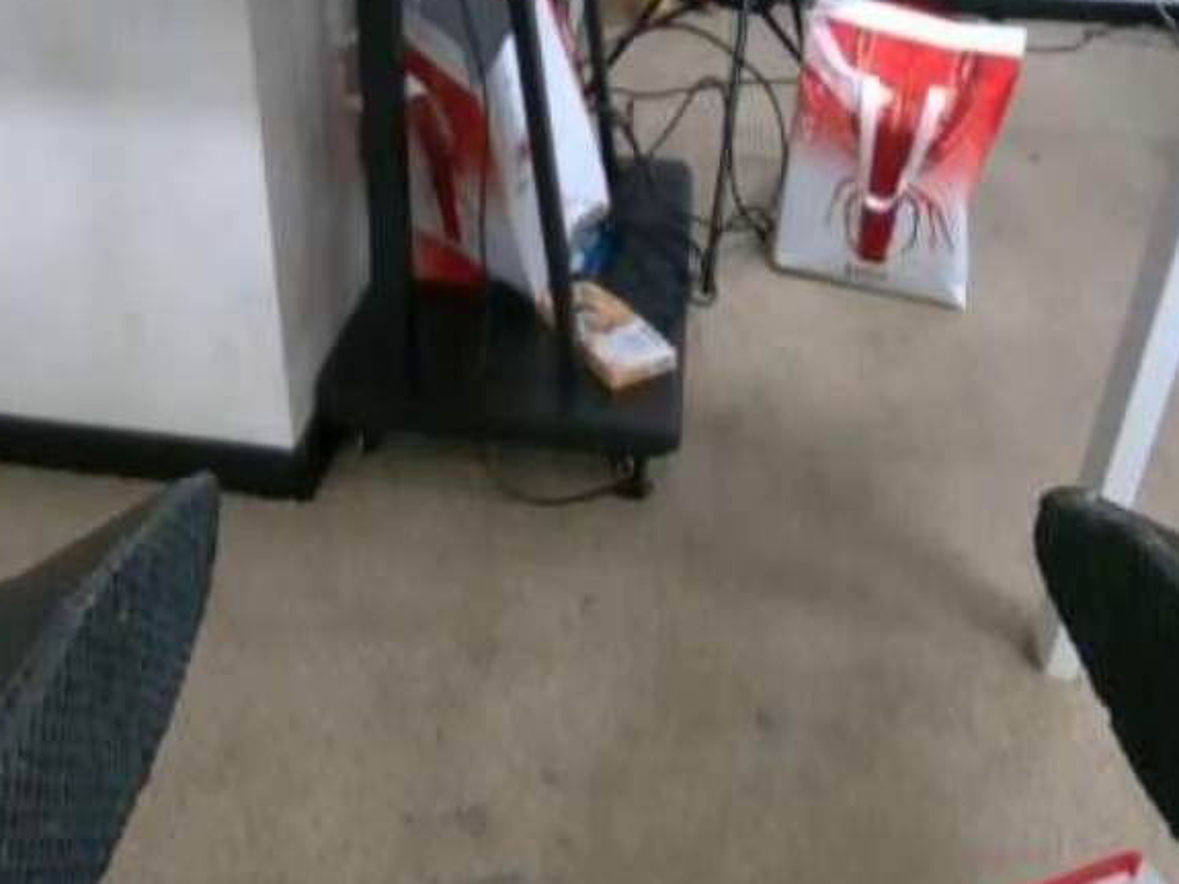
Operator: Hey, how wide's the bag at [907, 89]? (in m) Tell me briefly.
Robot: The real width of the bag at [907, 89] is roughly 0.26 m.
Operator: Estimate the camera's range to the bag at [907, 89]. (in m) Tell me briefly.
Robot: The bag at [907, 89] sits 1.38 m from the camera.
